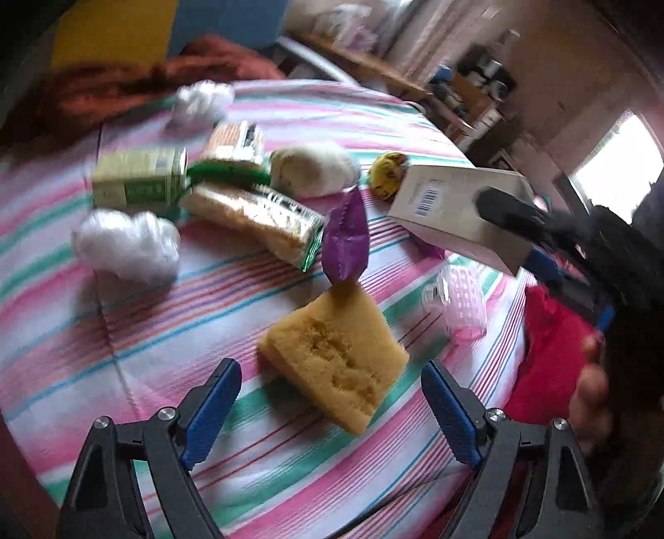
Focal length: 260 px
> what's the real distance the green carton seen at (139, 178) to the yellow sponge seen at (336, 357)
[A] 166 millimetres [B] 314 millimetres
A
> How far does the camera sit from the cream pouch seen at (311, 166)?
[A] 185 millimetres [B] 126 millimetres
A
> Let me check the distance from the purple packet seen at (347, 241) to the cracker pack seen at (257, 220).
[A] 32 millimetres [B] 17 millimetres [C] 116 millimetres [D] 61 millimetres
D
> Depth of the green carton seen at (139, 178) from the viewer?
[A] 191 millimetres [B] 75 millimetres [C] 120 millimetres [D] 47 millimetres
C
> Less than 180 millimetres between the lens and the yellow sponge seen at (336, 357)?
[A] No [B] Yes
B
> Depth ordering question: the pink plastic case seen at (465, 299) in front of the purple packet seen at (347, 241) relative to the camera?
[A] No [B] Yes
A
